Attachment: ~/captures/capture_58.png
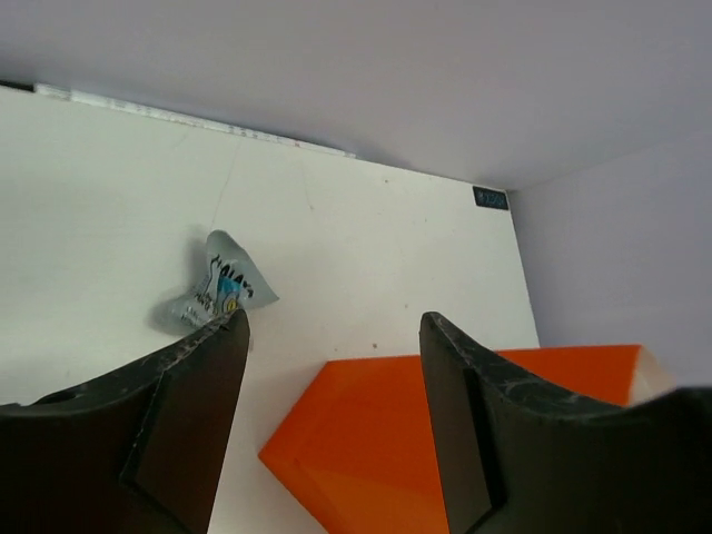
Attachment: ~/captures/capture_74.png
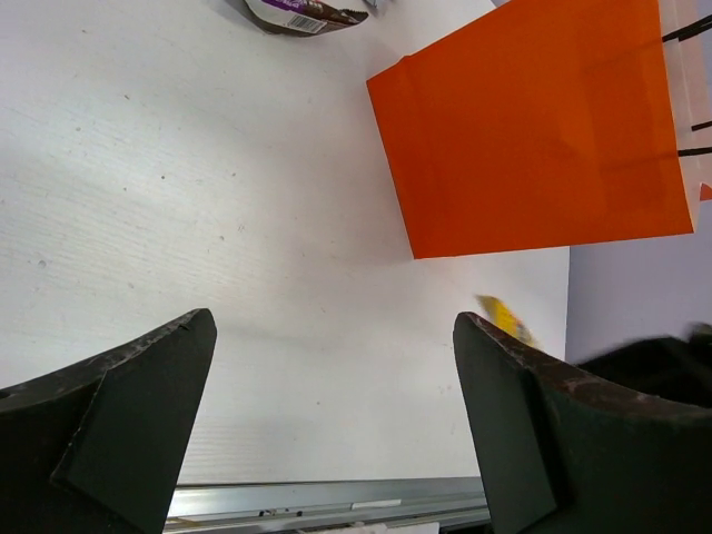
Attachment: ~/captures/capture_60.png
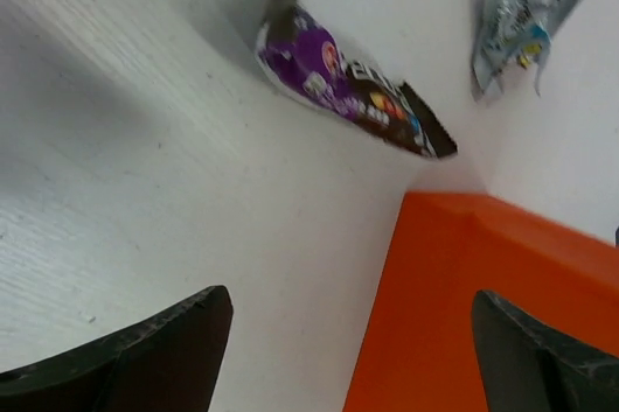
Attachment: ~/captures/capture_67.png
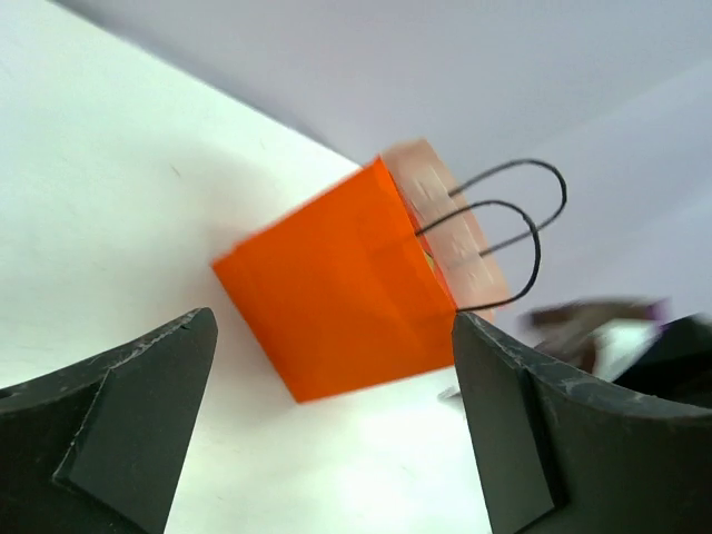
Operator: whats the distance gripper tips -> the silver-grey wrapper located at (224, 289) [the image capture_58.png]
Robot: 21.4 centimeters in a straight line.
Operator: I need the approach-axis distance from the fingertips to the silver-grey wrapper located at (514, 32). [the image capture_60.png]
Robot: 22.0 centimeters.
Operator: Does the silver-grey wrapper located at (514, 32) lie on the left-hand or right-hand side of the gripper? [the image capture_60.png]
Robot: Going by the photo, right.
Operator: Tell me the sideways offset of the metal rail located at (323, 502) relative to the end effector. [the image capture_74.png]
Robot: For the metal rail located at (323, 502): 1.8 centimeters left.
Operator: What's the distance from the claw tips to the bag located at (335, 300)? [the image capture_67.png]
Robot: Looks like 29.6 centimeters.
